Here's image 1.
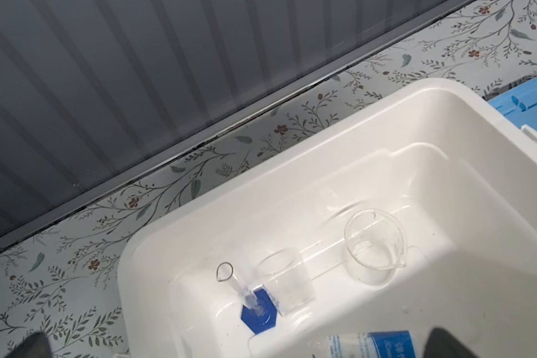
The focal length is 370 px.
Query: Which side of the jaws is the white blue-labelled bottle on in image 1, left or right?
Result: Right
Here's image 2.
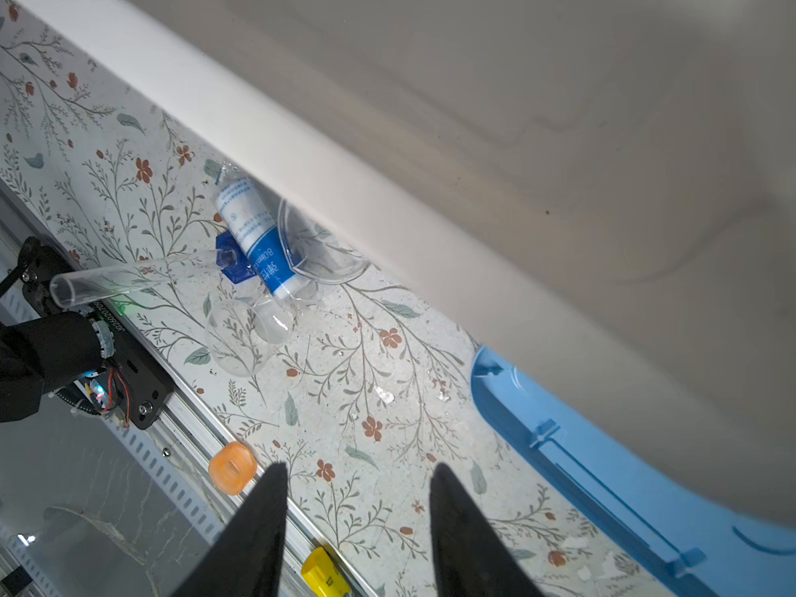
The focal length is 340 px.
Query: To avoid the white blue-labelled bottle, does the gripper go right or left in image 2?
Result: Right
